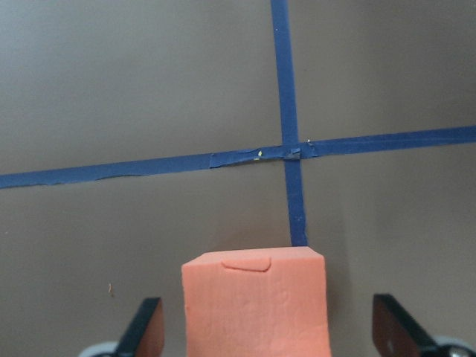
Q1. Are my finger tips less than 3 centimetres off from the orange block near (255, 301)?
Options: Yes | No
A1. Yes

